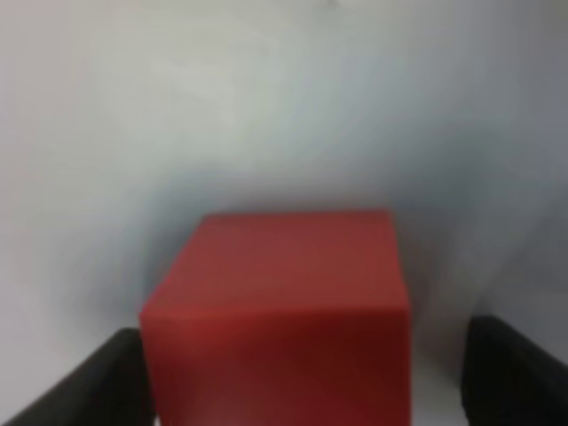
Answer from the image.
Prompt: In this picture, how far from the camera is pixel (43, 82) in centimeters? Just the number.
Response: 10.9

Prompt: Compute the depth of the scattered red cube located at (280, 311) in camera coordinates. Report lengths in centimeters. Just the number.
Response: 7.7

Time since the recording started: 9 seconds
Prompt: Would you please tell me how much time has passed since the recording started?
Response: 9 seconds have passed since the recording started.

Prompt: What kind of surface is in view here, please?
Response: It is a plain, pale grey surface, rather blurred and with some soft shadows.

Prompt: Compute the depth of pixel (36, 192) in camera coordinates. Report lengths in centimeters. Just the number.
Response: 11.6

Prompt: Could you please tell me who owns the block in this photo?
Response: Sorry, the photo can't show that.

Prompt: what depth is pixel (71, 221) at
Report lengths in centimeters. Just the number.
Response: 11.8

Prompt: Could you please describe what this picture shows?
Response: A blurry close-up shows a red block on a pale grey surface, with dark gripper fingertips at the lower left and right edges.

